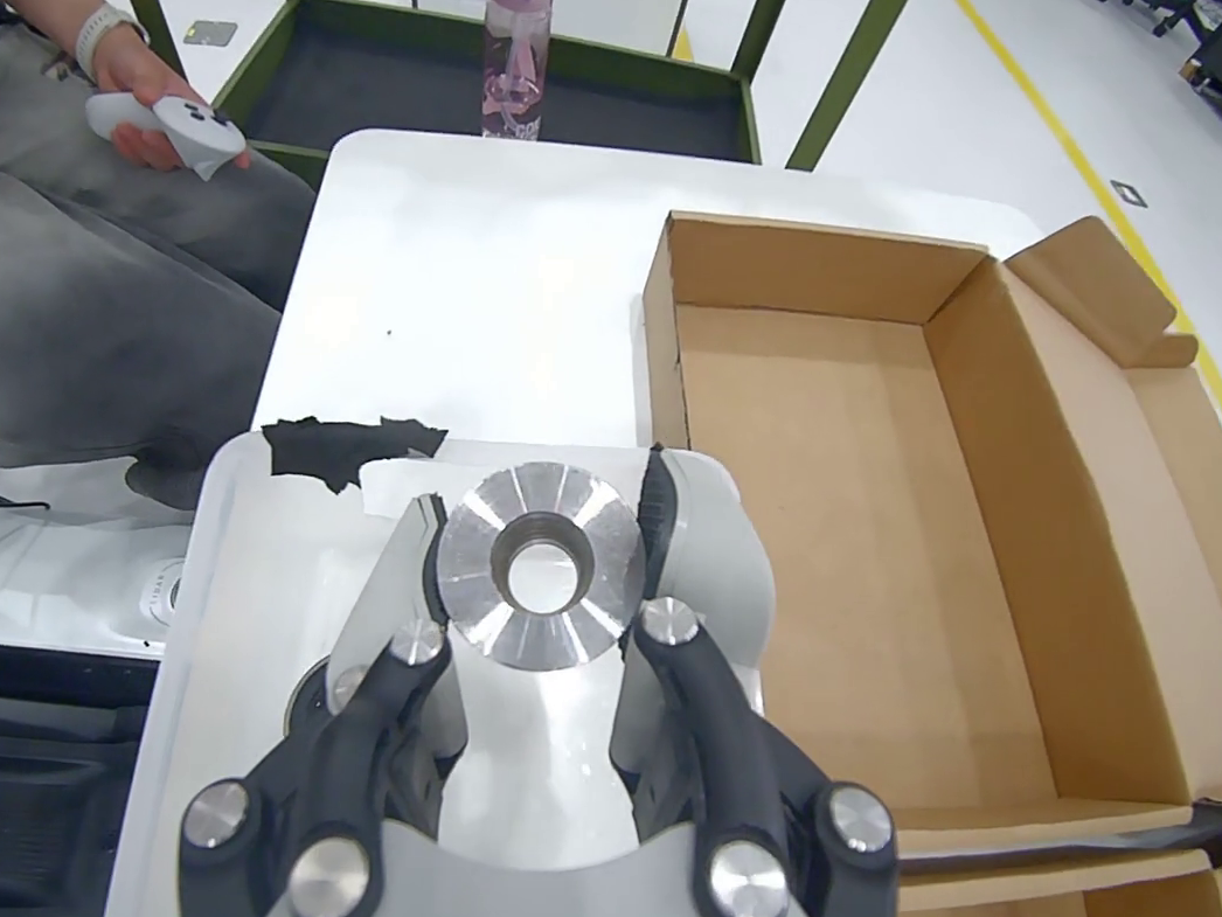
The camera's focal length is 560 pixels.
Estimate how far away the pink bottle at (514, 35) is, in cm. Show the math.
Actual span ≈ 7.2 cm
Edge pixels: (485, 33), (549, 38)
Apparent span = √((549 − 485)² + (38 − 33)²) = 64 px
Depth = focal length × actual span ÷ apparent span = 560 × 7.2 ÷ 64 = 63.0 cm
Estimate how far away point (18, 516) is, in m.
0.518
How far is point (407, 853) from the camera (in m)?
0.061
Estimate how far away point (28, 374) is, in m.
0.385
